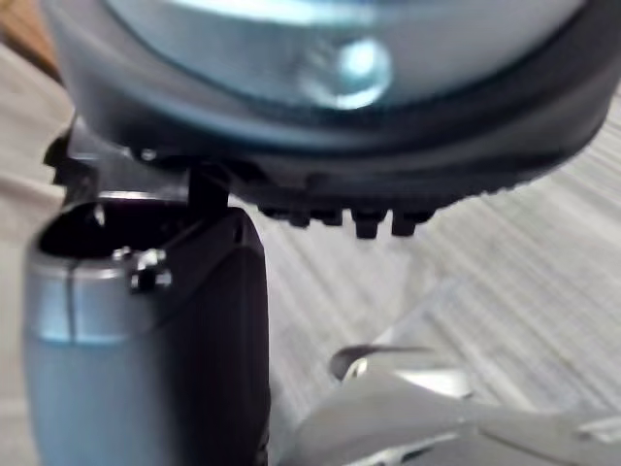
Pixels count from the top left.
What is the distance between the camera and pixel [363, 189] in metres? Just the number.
0.072
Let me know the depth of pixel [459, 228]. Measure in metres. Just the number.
0.600
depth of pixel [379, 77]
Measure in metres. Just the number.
0.050
